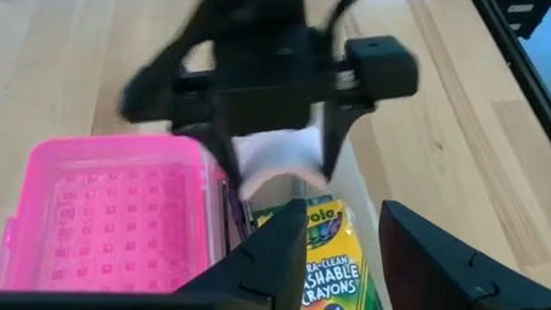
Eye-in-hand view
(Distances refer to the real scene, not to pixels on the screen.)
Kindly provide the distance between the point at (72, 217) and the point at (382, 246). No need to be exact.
Roughly 322 mm in a straight line.

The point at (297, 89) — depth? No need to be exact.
It's 193 mm away.

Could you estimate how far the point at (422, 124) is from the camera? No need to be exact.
Approximately 409 mm.

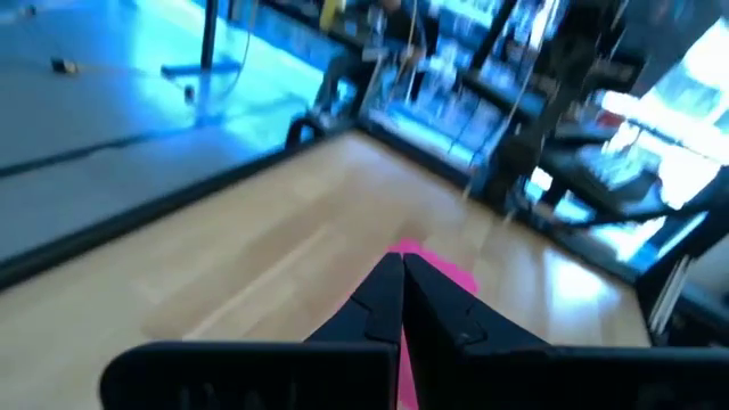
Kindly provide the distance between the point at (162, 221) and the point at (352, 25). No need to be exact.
Roughly 1821 mm in a straight line.

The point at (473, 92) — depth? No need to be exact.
It's 1299 mm away.

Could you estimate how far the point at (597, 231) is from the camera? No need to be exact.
Approximately 889 mm.

